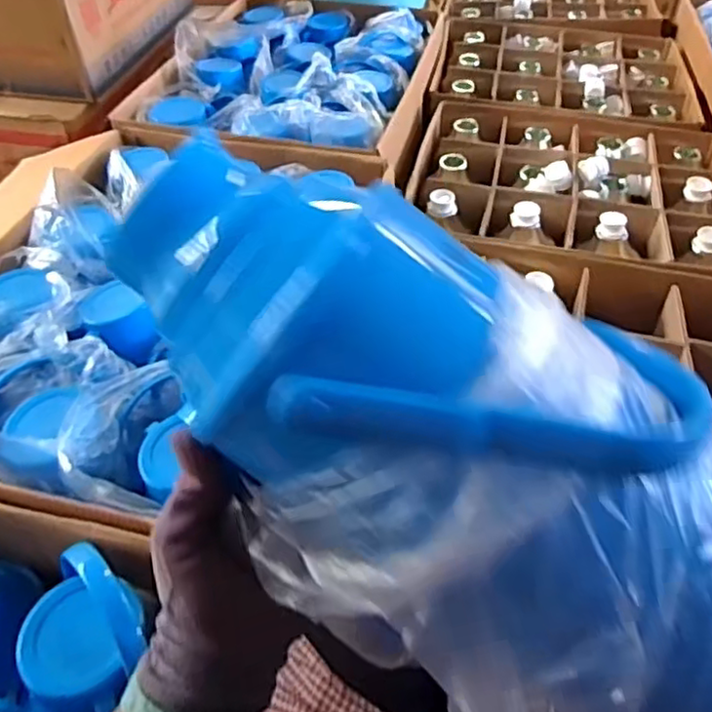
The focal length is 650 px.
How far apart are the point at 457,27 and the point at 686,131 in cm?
71.5

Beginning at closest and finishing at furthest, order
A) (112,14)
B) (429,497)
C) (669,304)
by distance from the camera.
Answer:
(429,497) → (669,304) → (112,14)

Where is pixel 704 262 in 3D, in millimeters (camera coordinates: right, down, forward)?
(580, -157, 1042)

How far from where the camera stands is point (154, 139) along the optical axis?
118.7 centimetres

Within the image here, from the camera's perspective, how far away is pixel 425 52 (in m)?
1.40

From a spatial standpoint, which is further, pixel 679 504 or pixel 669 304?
pixel 669 304

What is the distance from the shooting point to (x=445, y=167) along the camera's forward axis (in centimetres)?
120.4

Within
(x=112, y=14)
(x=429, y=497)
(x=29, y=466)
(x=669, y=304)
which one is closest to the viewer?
(x=429, y=497)

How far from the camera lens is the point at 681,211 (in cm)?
111.2

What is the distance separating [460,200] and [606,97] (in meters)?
0.54

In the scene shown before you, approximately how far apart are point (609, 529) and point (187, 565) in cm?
19.8

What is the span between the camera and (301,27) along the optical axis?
147.1 centimetres

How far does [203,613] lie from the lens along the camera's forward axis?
1.146ft

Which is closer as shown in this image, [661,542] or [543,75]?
[661,542]

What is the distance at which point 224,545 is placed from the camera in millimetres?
345

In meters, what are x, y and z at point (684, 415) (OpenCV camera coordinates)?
(0.158, 0.027, 0.313)

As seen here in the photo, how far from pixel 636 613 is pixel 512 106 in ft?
4.11

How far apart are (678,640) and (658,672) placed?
0.058 feet

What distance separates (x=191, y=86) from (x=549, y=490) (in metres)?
1.27

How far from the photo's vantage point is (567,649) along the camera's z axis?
292 millimetres

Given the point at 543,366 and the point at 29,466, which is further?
the point at 29,466

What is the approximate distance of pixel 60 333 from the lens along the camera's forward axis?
31.74 inches

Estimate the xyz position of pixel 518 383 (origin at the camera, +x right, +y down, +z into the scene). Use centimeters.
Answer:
(6.7, 1.0, 26.8)
